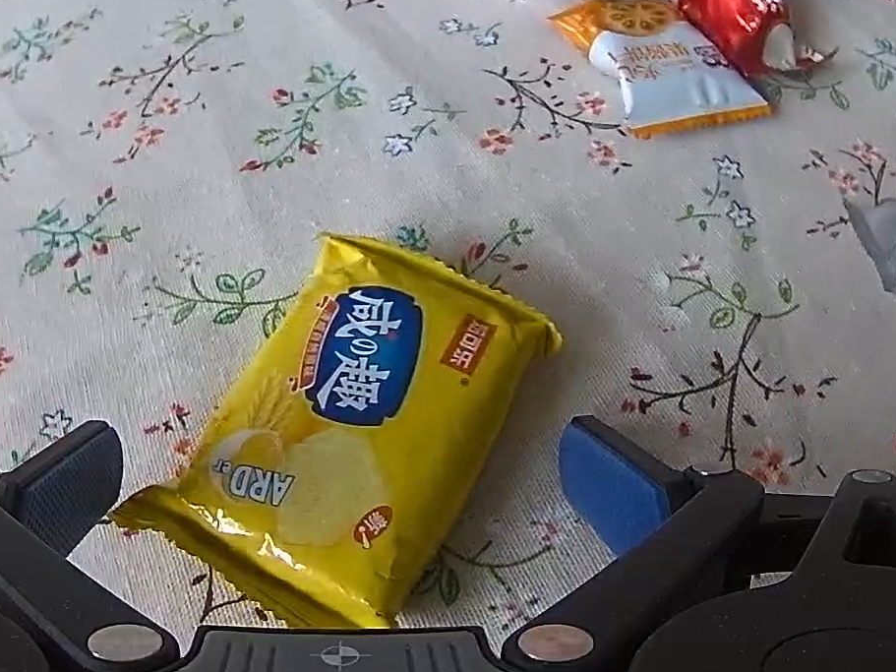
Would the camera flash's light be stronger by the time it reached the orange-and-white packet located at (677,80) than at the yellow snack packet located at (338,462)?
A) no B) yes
A

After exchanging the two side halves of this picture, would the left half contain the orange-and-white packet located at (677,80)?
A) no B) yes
B

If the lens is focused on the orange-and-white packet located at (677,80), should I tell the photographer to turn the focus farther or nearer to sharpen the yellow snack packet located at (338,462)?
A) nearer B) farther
A

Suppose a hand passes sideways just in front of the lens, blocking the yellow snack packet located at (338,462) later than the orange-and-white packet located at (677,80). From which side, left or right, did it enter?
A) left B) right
B

